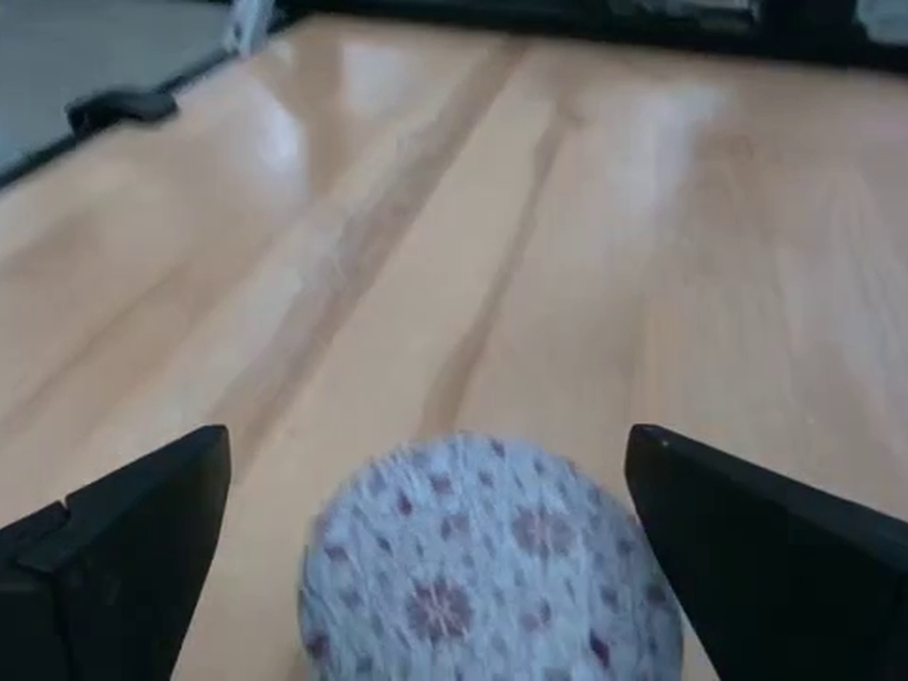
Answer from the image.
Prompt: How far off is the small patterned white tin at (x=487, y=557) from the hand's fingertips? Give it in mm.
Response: 23

